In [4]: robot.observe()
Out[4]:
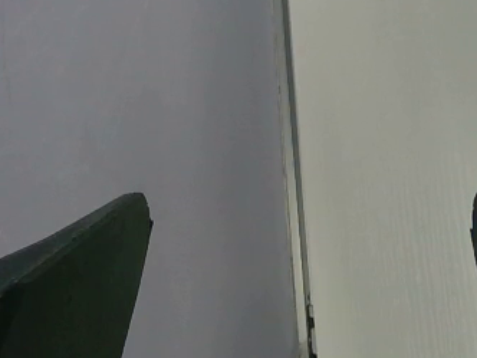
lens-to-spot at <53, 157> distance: 37 centimeters
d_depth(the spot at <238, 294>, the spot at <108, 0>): 7 centimeters
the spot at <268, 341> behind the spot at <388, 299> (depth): 9 centimeters
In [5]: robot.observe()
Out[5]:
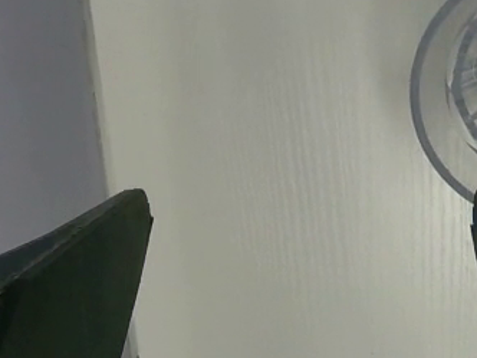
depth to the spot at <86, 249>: 11 centimeters
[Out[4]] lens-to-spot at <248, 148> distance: 49 centimeters
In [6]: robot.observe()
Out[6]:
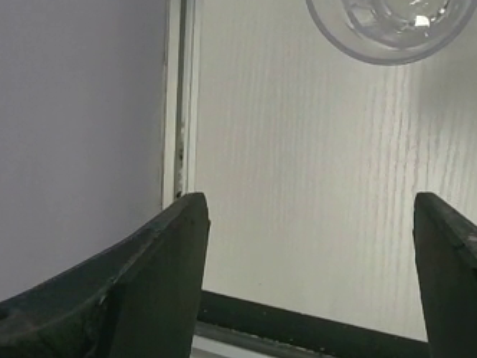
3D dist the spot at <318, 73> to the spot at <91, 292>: 29 centimeters
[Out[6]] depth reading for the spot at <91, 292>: 9 centimeters
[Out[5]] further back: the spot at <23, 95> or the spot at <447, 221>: The spot at <23, 95>
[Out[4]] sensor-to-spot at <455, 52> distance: 36 centimeters
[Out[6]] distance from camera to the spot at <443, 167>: 34 centimeters
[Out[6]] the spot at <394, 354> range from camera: 39 centimeters
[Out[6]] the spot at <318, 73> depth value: 36 centimeters
